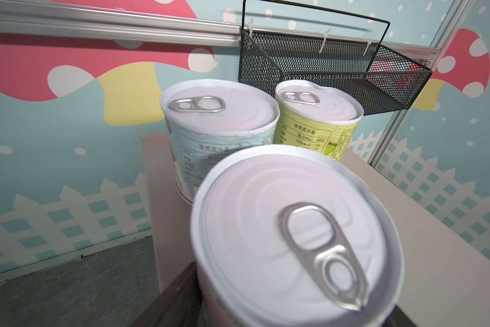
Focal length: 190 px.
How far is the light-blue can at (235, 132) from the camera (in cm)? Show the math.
Physical span ≈ 6.4 cm
Edge pixels: (171, 145), (276, 125)
Apparent span = √((276 − 171)² + (145 − 125)²) = 107 px
Depth = focal length × physical span / apparent span = 190 × 6.4 / 107 = 11.4 cm
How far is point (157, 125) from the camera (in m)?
0.378
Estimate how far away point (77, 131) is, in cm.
32.3
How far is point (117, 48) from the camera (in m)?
0.290
